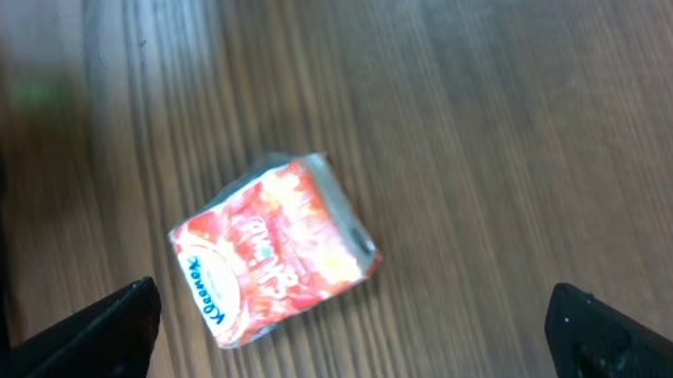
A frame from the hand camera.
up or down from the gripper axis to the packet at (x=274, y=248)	Down
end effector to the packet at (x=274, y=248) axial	2.4 in
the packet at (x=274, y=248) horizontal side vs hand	Left
